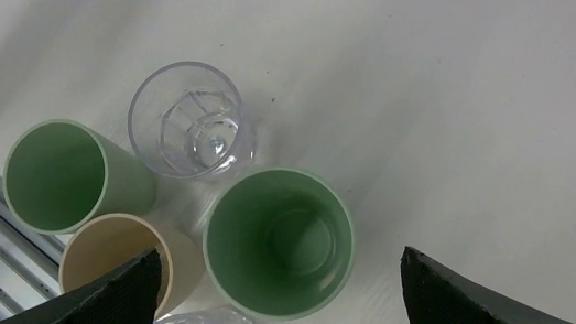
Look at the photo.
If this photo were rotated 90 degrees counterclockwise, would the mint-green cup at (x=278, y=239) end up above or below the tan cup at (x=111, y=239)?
Above

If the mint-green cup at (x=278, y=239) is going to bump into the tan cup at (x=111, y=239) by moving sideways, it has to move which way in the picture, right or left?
Left

